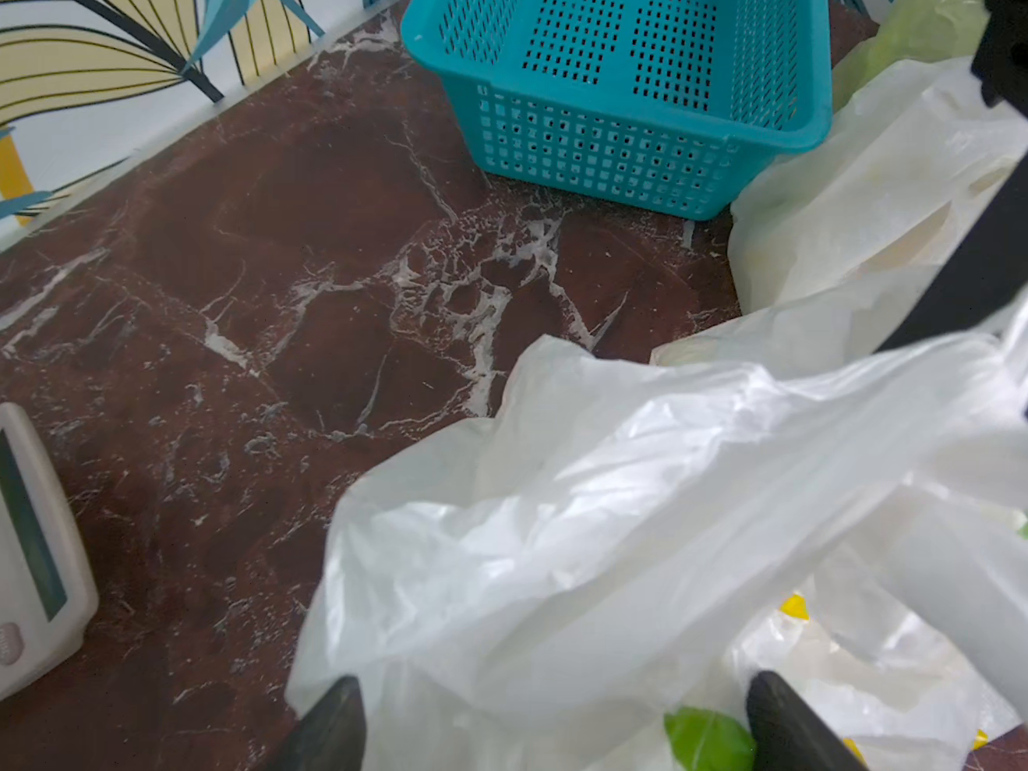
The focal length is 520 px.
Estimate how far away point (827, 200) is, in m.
0.289
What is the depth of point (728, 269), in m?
0.398
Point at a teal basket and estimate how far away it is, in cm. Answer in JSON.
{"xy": [627, 55], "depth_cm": 48.0}
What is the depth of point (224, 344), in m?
0.337
